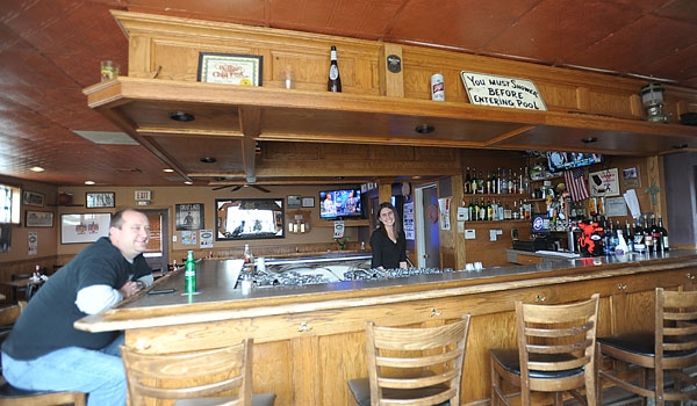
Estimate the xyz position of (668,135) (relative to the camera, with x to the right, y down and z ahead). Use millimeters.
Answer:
(2748, -583, 3029)

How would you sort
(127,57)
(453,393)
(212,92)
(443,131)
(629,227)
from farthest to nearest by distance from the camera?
(629,227) > (443,131) > (127,57) > (212,92) > (453,393)

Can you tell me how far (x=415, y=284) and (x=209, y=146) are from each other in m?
1.85

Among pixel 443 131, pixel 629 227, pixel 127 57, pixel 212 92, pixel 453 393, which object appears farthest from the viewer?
pixel 629 227

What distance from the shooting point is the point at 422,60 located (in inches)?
93.1

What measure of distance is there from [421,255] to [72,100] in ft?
16.3

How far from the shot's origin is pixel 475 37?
222 centimetres

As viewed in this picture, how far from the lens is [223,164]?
3.50m

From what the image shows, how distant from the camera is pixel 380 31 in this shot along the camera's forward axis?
83.2 inches

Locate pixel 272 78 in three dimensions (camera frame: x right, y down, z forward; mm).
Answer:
(-450, -739, 2088)

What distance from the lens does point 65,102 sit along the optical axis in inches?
111

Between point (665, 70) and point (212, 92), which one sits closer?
point (212, 92)

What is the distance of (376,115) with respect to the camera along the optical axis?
2.17 meters

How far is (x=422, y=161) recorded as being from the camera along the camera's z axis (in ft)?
16.0

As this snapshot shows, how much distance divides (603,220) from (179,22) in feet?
15.0

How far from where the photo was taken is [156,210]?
24.8ft

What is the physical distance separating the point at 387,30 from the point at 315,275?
1.94 metres

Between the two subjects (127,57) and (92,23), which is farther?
(127,57)

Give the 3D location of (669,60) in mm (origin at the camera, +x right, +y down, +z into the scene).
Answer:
(2432, -1078, 2672)

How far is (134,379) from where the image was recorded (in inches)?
49.4

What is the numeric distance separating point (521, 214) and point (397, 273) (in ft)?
10.8

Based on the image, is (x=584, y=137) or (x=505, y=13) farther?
(x=584, y=137)

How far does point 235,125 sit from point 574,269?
258 centimetres
